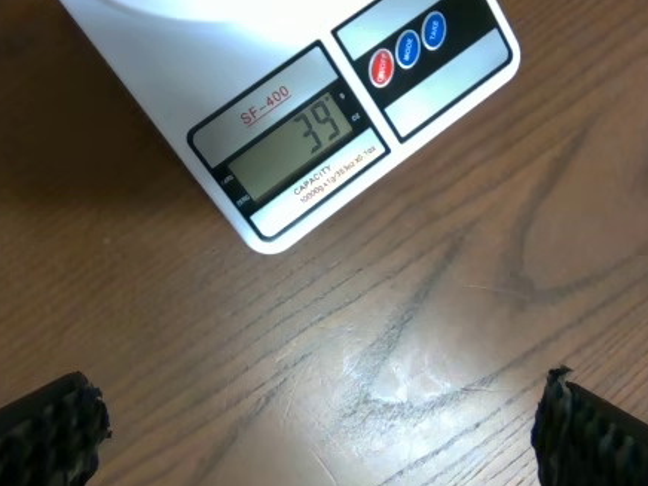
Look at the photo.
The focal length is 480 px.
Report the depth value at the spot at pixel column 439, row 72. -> 210 millimetres
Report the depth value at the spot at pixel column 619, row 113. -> 246 millimetres
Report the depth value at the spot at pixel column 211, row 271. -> 215 millimetres
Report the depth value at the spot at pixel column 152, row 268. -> 211 millimetres
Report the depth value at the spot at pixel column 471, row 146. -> 233 millimetres
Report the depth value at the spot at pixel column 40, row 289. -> 203 millimetres
